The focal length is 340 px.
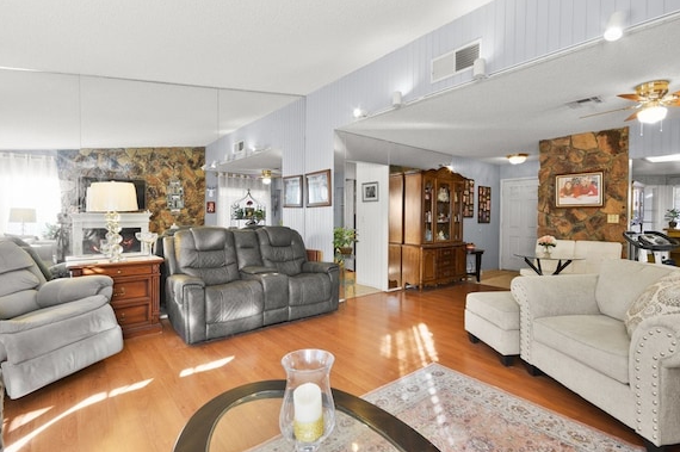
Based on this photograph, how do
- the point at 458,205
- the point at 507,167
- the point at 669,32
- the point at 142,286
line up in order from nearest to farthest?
the point at 669,32 < the point at 142,286 < the point at 458,205 < the point at 507,167

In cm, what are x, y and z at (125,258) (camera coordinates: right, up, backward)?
(-219, -33, -362)

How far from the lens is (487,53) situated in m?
2.73

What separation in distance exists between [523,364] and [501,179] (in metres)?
5.67

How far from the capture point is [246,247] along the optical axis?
4.13 meters

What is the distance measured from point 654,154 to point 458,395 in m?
4.37

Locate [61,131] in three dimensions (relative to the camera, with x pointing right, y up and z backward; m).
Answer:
(-2.94, 1.00, -3.76)

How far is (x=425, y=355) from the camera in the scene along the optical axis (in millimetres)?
2875

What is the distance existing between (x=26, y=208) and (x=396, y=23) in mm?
4004

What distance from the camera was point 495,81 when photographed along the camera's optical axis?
9.30ft

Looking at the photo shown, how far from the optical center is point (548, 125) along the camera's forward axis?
4339 millimetres

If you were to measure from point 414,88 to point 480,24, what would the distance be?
809 millimetres

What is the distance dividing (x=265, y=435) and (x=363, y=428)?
38 centimetres

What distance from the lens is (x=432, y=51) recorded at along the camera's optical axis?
3.19m

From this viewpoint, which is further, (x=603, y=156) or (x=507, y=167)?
(x=507, y=167)

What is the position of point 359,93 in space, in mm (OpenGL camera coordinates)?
(250, 1611, -4113)

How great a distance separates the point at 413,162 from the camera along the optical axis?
18.5 feet

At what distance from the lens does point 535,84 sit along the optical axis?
2899mm

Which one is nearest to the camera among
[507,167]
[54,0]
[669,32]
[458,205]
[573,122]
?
[669,32]

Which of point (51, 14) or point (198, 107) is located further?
point (198, 107)

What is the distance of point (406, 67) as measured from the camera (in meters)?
3.49

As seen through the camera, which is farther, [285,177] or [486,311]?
[285,177]

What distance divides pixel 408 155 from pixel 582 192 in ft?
8.55
